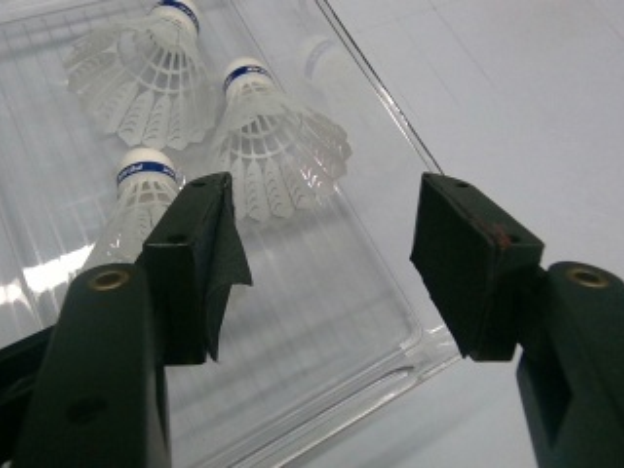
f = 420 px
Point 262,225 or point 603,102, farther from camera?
point 603,102
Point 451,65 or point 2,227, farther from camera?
point 451,65
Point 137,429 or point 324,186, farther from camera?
point 324,186
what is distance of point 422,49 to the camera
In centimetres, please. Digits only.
27
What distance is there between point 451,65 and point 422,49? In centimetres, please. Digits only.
2
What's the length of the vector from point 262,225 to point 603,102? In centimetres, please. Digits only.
24
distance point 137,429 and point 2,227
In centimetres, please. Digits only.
19
